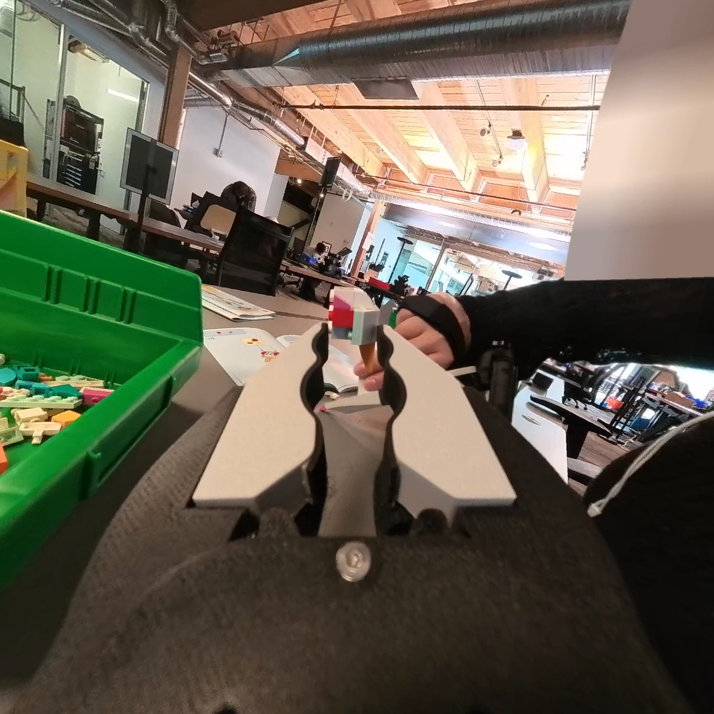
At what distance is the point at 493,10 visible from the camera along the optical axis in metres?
2.00

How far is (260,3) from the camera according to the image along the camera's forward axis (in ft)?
9.50

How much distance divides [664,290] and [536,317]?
11.6 centimetres

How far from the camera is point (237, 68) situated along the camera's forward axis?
369.8 cm

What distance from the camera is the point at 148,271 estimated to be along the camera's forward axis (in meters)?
0.22

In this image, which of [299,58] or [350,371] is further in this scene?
[299,58]

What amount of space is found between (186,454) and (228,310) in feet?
1.66

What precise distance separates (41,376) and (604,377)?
5.03 metres

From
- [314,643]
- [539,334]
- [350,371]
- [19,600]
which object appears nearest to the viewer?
[314,643]

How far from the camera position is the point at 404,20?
2.36 metres

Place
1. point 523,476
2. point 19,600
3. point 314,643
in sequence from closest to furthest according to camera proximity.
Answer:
point 314,643 < point 523,476 < point 19,600

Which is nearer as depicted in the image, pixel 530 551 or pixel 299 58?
pixel 530 551

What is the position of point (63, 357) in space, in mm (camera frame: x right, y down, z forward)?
(-218, 0, 222)

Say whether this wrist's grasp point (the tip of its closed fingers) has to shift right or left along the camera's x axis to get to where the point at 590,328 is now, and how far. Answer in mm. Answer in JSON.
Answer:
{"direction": "right", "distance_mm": 280}

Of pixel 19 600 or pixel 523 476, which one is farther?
pixel 19 600

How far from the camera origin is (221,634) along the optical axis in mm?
42

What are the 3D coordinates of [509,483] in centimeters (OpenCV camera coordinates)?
(3.4, 2.8, 6.7)

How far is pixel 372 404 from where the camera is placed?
0.29 meters

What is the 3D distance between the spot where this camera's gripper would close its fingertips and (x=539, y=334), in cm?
29.6

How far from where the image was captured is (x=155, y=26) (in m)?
3.71

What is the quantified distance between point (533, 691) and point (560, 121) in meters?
5.33

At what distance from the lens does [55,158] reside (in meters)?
4.20

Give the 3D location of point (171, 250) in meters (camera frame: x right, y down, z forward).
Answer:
(-1.372, -0.791, 2.217)

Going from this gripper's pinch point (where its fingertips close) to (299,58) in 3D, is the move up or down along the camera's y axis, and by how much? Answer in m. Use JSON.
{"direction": "up", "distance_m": 3.042}

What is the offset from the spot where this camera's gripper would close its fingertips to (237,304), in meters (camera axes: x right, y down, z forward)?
(-0.235, -0.088, 0.437)

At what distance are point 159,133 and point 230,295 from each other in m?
5.07

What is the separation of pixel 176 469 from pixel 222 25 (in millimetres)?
5209
